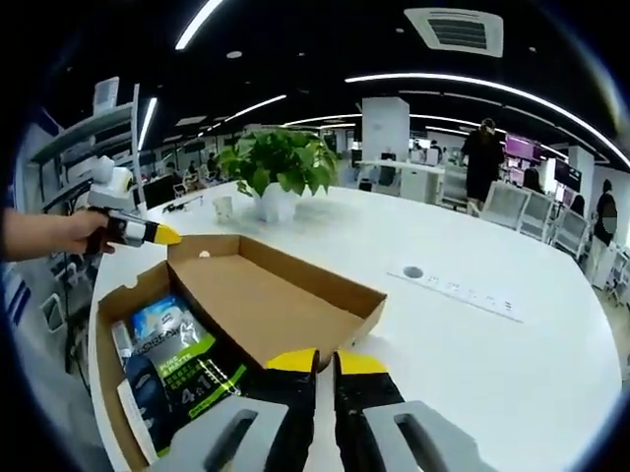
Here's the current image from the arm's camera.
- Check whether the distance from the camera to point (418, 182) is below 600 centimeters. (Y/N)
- Y
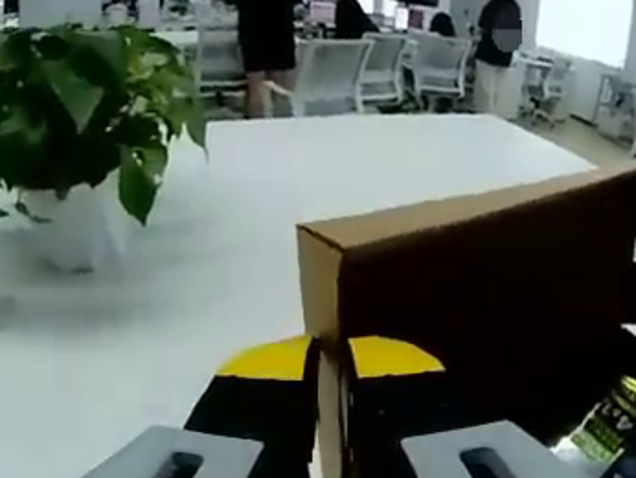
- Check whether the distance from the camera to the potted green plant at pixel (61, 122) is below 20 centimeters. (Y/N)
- N
